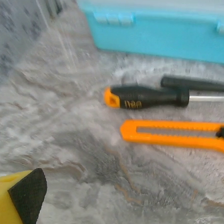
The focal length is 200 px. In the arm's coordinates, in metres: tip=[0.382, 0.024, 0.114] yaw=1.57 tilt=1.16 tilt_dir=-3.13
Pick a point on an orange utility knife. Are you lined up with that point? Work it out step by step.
Orange utility knife: at (194, 138)
Spot straight below the gripper: (142, 223)
Error right in the picture ≈ 0.053 m
Error up in the picture ≈ 0.072 m
Picture right, in the arm's axes = (cos(yaw), sin(yaw)) = (cos(1.57), sin(1.57)) = (0.001, 1.000)
Picture up, in the arm's axes = (-sin(yaw), cos(yaw)) = (-1.000, 0.001)
Move = error right · picture right + error up · picture up = 0.053 · (0.001, 1.000) + 0.072 · (-1.000, 0.001) = (-0.072, 0.053) m
Target = tip + move = (0.382, 0.024) + (-0.072, 0.053) = (0.310, 0.077) m
Distance to move = √((-0.072)² + 0.053²) = 0.089 m
Lined up (within 0.02 m)? 0.089 ≥ 0.02, so no
